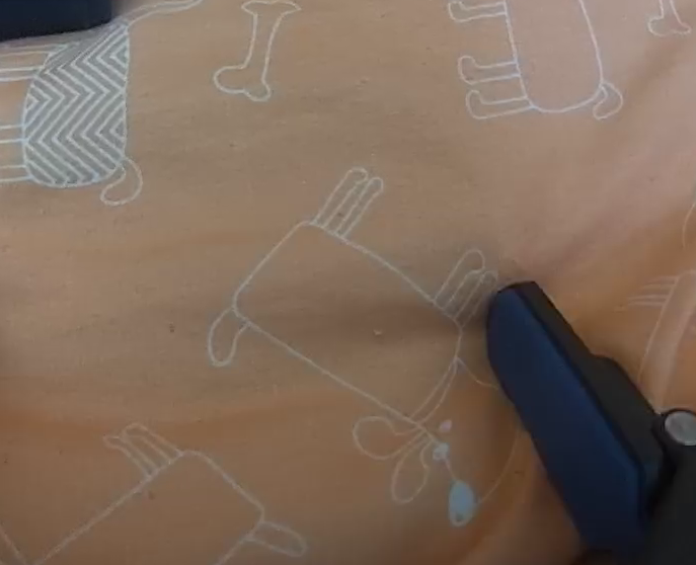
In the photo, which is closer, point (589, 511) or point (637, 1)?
point (589, 511)

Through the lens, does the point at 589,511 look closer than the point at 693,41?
Yes

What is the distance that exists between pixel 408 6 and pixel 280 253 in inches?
2.28

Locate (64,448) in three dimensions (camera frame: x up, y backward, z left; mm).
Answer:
(-28, -91, 43)

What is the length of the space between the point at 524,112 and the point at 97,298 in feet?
0.275

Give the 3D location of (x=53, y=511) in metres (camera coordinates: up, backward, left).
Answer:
(-0.039, -0.088, 0.044)

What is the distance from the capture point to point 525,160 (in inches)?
4.36

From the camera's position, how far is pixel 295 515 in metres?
0.091

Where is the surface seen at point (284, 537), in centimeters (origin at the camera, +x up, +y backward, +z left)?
(-3.9, -9.0, 0.8)

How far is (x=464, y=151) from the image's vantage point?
0.362 ft

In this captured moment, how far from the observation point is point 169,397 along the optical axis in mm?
95

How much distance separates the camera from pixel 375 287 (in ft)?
0.337

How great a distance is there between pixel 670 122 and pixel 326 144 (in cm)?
7.1

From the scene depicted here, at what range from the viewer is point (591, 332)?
10.5cm

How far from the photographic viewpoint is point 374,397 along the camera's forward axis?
9.8cm

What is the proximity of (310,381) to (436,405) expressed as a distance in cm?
2.0

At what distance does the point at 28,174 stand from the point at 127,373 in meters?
0.041

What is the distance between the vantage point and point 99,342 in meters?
0.097

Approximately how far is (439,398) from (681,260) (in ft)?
0.171

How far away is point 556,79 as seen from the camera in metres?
0.115
